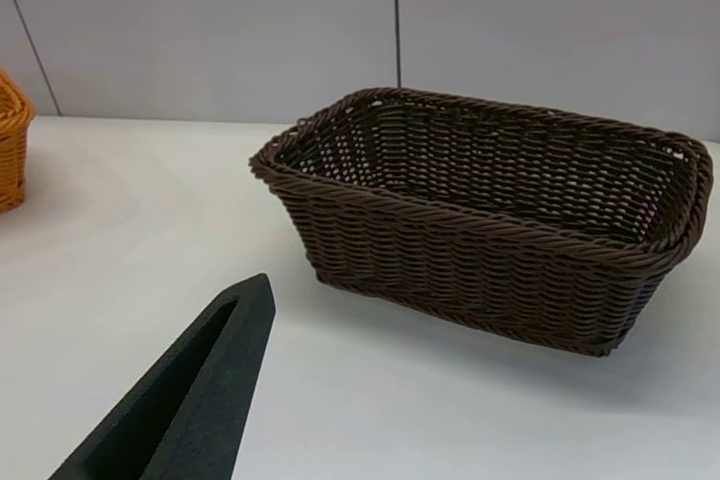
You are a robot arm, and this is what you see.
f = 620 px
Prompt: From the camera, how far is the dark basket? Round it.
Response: 0.52 metres.

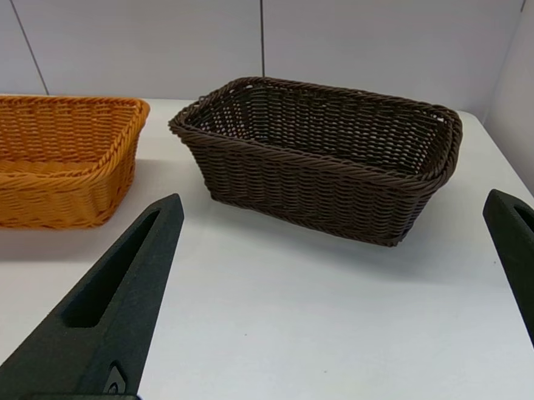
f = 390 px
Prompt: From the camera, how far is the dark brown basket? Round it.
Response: 0.34 metres.

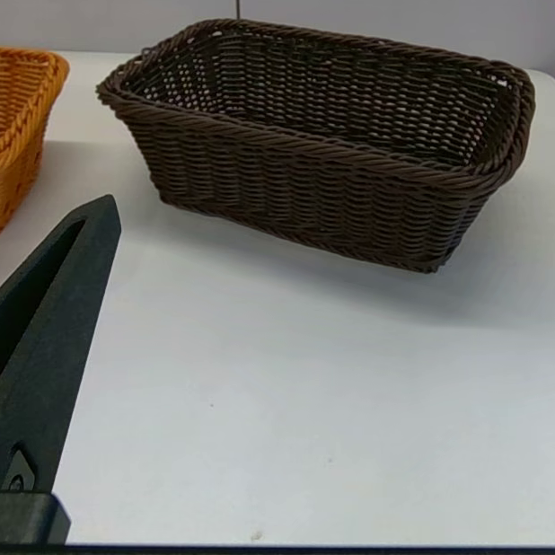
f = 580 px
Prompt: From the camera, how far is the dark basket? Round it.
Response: 0.36 metres.

